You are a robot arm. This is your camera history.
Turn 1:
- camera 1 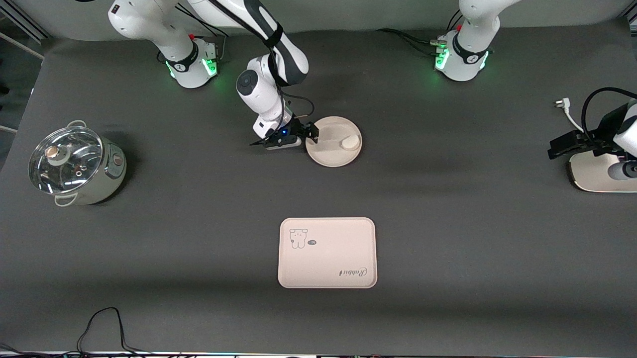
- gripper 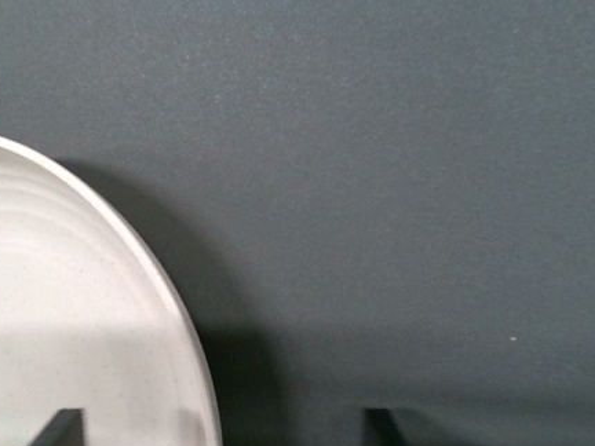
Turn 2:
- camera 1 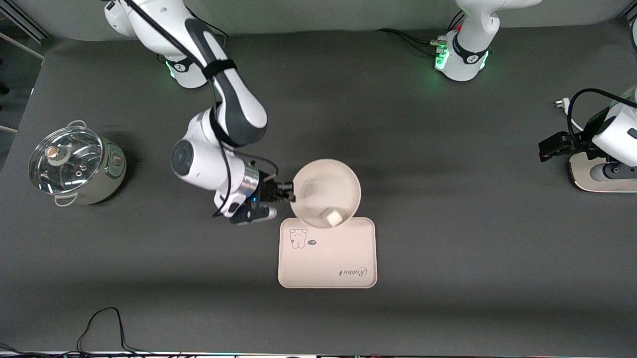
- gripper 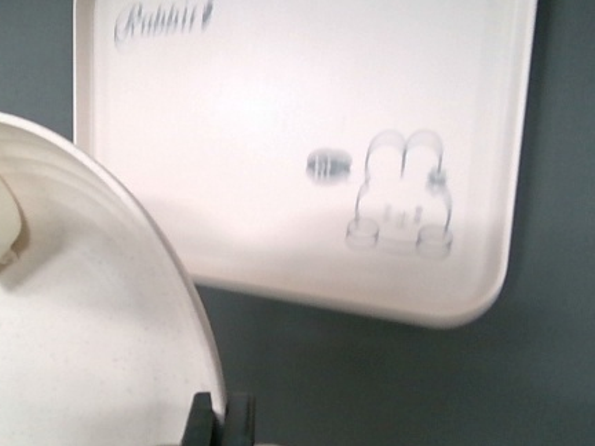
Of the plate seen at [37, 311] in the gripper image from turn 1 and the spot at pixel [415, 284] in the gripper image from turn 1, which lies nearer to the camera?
the spot at pixel [415, 284] in the gripper image from turn 1
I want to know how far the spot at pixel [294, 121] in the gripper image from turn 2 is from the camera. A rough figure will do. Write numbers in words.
thirty-two centimetres
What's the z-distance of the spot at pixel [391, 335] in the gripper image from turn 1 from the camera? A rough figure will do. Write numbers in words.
sixteen centimetres
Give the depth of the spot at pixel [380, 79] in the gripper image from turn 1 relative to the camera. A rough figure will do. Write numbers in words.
fifteen centimetres
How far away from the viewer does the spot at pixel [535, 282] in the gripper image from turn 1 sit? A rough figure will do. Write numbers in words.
fourteen centimetres
